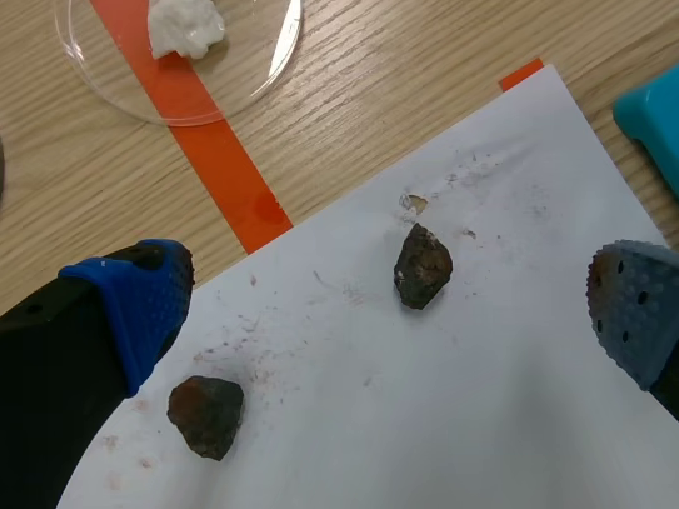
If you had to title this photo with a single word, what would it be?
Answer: Rocks
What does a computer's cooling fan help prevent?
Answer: Overheating
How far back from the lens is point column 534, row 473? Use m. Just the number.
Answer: 0.18
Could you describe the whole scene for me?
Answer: Two dark, rough lumps that look like rocks rest on a white sheet marked with reddish-brown smudges and crumbs, on a wood-grain table. A clear round dish with a white lump in it sits over a strip of orange tape, and a turquoise object is partly visible at the right. Two black gripper fingers with bumpy blue pads reach in from the sides.
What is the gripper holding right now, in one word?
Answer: Nothing
